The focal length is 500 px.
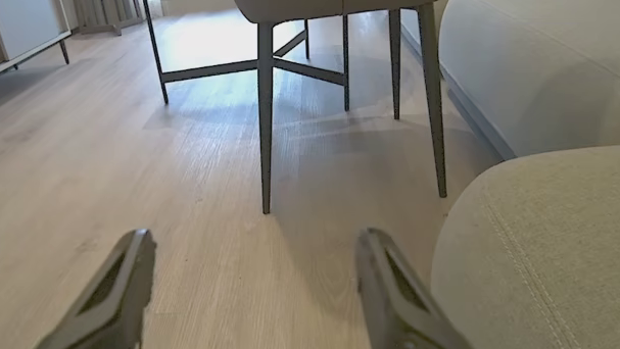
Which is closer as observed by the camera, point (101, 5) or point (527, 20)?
point (527, 20)

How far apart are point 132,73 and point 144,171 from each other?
1090 millimetres

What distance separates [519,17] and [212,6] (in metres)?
2.841

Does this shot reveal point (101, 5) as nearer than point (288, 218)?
No

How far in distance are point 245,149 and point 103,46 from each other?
6.385 feet

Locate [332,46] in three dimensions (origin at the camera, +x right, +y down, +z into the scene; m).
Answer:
(0.091, -0.539, 2.125)

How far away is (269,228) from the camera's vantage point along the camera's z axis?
3.485 ft

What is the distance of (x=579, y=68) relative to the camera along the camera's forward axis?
81.4 centimetres

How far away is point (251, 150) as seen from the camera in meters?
1.414

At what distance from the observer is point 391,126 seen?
1455 mm

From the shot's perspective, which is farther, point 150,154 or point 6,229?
point 150,154

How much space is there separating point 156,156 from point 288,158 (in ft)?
1.325

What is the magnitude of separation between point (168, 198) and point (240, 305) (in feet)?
1.471

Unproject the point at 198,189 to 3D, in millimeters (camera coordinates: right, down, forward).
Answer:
(-280, 37, 1246)

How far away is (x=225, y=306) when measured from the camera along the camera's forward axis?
34.15 inches

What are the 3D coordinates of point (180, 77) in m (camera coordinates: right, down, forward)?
(-0.464, -0.351, 1.759)

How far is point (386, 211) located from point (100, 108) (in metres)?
1.299

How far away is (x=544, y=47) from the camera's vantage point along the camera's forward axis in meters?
0.930

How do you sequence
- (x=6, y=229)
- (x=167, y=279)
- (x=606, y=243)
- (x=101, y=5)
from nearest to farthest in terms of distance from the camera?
1. (x=606, y=243)
2. (x=167, y=279)
3. (x=6, y=229)
4. (x=101, y=5)

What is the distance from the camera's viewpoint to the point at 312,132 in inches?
57.90

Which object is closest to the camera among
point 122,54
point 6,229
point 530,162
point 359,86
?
point 530,162

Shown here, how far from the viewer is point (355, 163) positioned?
4.185ft

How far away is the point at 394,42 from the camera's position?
4.667 feet
